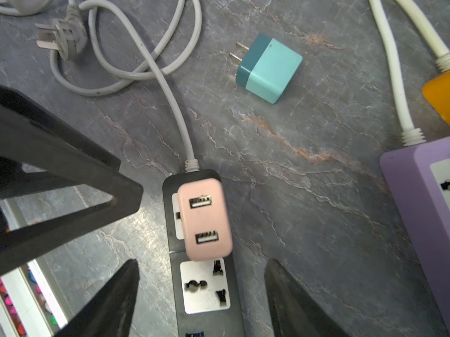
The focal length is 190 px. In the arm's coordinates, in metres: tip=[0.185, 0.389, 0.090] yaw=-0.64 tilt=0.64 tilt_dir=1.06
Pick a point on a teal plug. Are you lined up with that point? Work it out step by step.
Teal plug: at (270, 62)
Going straight down, the gripper lands at: (200, 265)
Gap right in the image ≈ 0.059 m
Gap up in the image ≈ 0.142 m
Image right, in the arm's axes = (cos(yaw), sin(yaw)) = (cos(-0.64), sin(-0.64)) = (0.802, -0.597)
Image up, in the arm's axes = (-sin(yaw), cos(yaw)) = (0.597, 0.802)
Move = gap right · image right + gap up · image up = 0.059 · (0.802, -0.597) + 0.142 · (0.597, 0.802) = (0.132, 0.079) m
New position = tip + move = (0.185, 0.389) + (0.132, 0.079) = (0.317, 0.468) m
Distance to move = √(0.132² + 0.079²) = 0.154 m
Lined up (within 0.02 m)? 0.154 ≥ 0.02, so no
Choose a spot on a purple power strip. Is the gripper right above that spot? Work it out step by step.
Purple power strip: at (420, 198)
Going straight down, the gripper lands at: (200, 265)
Gap right in the image ≈ 0.164 m
Gap up in the image ≈ 0.031 m
Image right, in the arm's axes = (cos(yaw), sin(yaw)) = (cos(-0.64), sin(-0.64)) = (0.802, -0.597)
Image up, in the arm's axes = (-sin(yaw), cos(yaw)) = (0.597, 0.802)
Move = gap right · image right + gap up · image up = 0.164 · (0.802, -0.597) + 0.031 · (0.597, 0.802) = (0.150, -0.073) m
New position = tip + move = (0.185, 0.389) + (0.150, -0.073) = (0.335, 0.316) m
Distance to move = √(0.150² + (-0.073)²) = 0.167 m
Lined up (within 0.02 m)? 0.167 ≥ 0.02, so no
